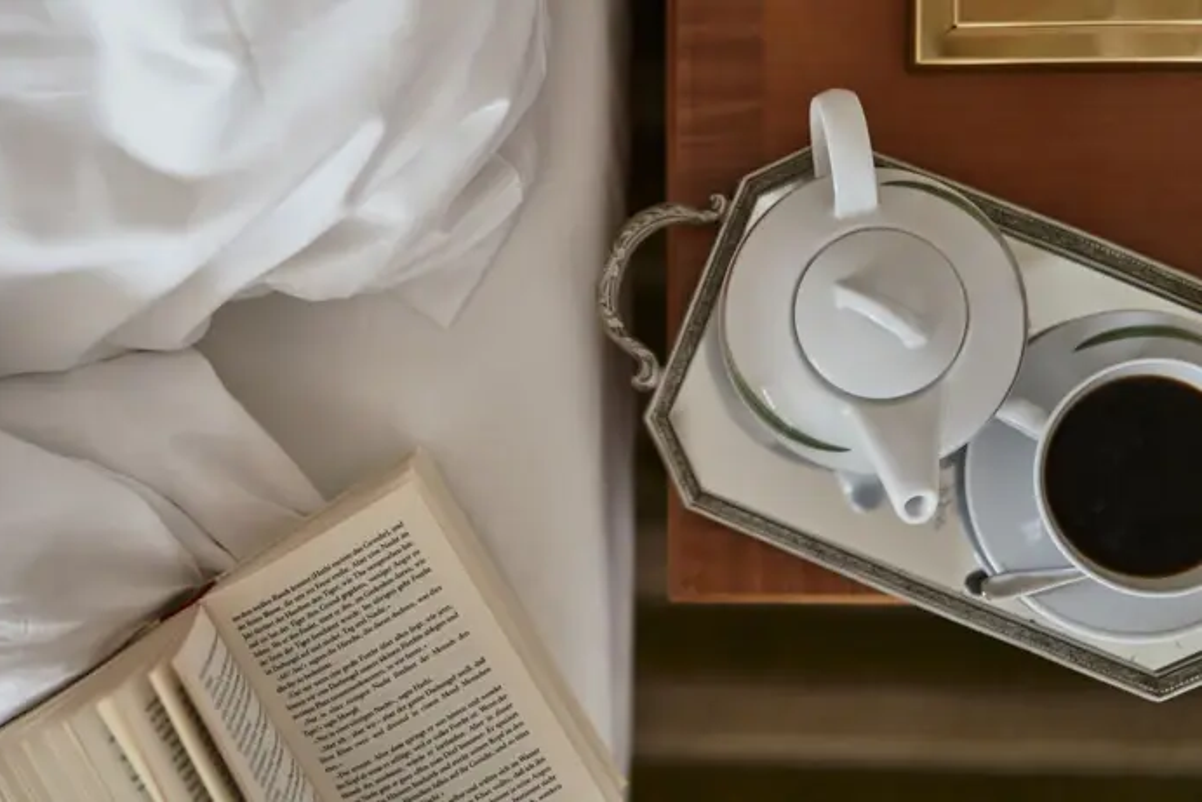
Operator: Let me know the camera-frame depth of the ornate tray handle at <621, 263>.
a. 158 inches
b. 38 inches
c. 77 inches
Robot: b.
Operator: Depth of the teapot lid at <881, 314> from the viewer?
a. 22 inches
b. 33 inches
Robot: b.
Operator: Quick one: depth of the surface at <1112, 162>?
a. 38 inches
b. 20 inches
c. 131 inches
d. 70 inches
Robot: a.
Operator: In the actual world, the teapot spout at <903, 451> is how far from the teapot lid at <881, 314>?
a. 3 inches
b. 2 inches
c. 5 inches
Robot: b.
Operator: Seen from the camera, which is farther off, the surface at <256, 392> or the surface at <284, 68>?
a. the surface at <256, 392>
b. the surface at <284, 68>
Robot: a.
